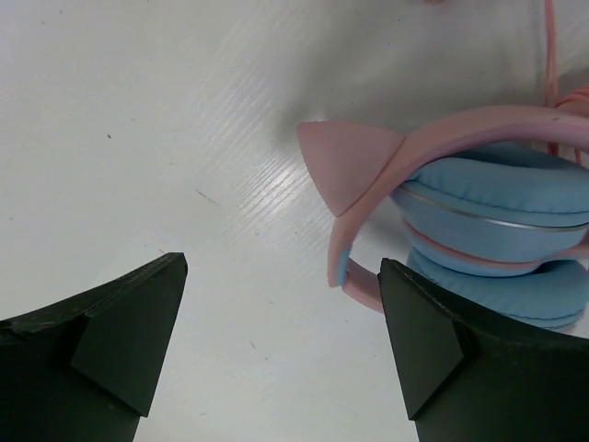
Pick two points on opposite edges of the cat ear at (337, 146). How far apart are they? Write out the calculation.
Physical size ≈ 4.3 cm
Edges: (310, 121), (374, 181)
Apparent size = √((374 − 310)² + (181 − 121)²) = 88 px
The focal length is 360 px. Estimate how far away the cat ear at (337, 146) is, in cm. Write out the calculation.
Distance from the camera = focal length × physical size / apparent size = 360 × 4.3 / 88 = 17.6 cm
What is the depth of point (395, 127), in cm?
21.0
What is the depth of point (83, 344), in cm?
8.1
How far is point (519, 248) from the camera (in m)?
0.148
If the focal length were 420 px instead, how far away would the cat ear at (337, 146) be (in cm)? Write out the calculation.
Distance from the camera = focal length × physical size / apparent size = 420 × 4.3 / 88 = 20.5 cm
